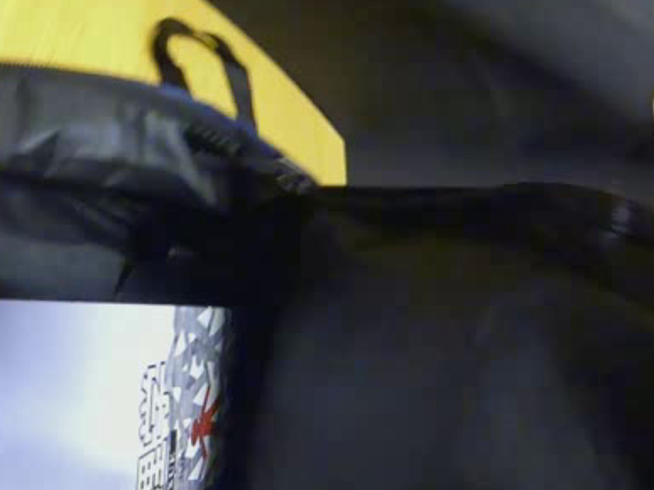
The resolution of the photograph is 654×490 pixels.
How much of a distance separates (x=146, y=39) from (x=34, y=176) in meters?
0.212

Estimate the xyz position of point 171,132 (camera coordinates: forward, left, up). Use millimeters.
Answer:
(191, 53, 47)

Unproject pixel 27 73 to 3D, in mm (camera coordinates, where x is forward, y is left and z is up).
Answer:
(160, 92, 74)

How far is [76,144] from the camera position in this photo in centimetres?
16.9

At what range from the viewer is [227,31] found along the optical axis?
43.3 centimetres

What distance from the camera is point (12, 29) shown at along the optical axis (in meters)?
0.234

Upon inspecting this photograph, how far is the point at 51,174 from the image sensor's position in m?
0.169

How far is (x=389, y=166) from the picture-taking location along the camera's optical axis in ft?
2.062

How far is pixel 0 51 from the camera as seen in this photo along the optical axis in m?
0.227

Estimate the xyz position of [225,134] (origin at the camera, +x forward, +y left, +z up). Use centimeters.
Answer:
(20.2, 3.5, 4.8)

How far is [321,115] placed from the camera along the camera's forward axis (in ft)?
1.883

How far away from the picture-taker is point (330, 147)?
1.903ft

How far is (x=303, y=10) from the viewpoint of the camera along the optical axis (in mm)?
416
